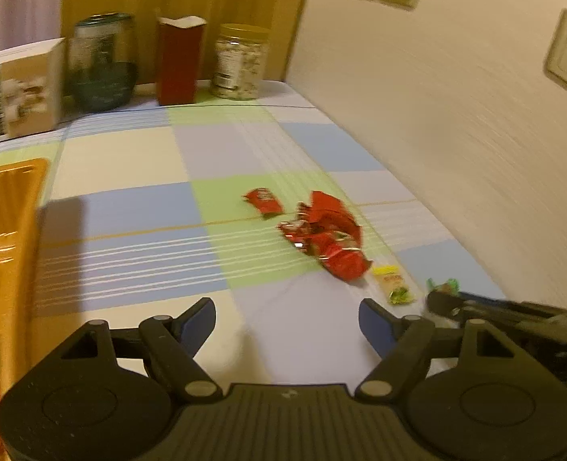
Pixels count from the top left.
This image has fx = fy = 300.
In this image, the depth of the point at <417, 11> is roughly 315 millimeters.
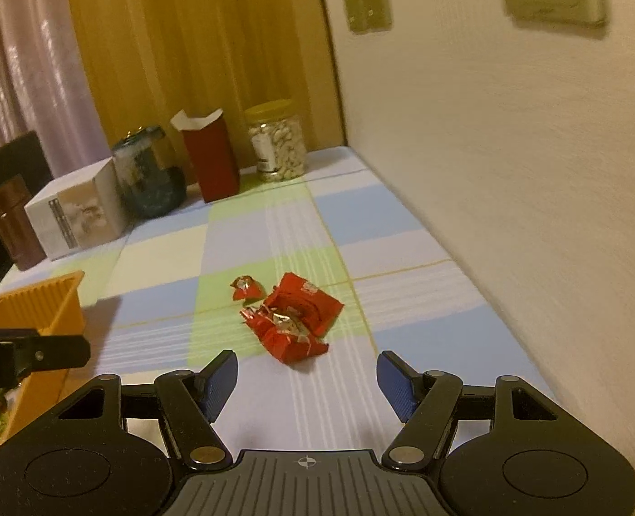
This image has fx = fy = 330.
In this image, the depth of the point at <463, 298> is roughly 310 millimeters.
